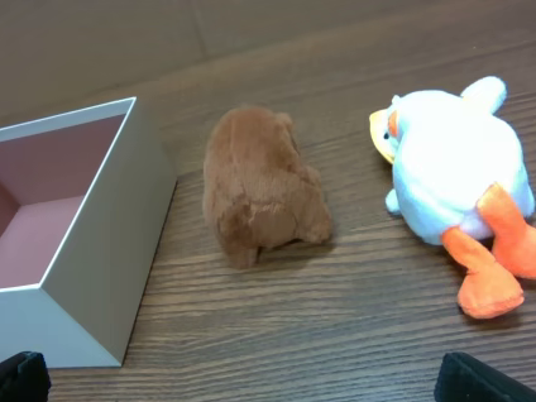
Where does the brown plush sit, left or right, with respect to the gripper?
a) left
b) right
b) right
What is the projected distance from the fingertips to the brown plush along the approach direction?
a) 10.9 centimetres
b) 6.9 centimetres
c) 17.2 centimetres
c) 17.2 centimetres
